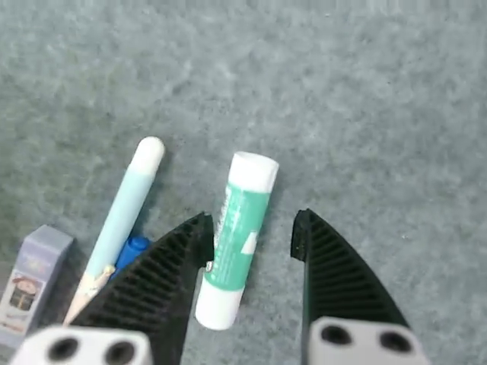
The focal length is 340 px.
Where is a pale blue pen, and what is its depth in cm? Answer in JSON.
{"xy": [122, 213], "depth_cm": 15.0}
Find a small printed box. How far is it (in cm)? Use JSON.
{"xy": [30, 277], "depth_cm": 15.2}
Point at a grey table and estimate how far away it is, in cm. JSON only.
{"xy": [365, 91], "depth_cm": 14.6}
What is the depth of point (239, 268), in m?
0.149
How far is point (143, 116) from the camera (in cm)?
14.8
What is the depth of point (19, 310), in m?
0.156
